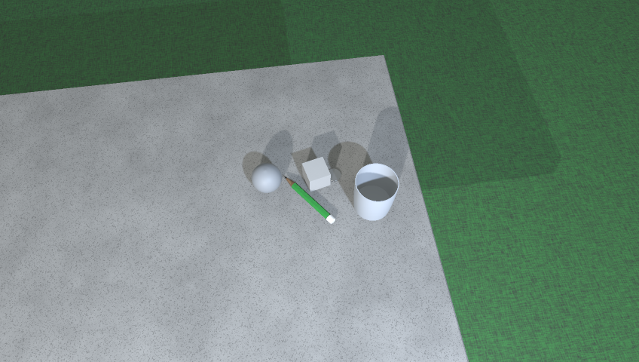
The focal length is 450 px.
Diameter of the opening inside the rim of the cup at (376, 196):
0.05 m
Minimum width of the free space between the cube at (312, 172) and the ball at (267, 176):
0.03 m
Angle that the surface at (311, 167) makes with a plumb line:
90°
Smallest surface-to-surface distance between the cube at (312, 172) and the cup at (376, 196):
0.04 m
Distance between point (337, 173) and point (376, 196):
0.07 m
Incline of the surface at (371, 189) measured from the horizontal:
2°
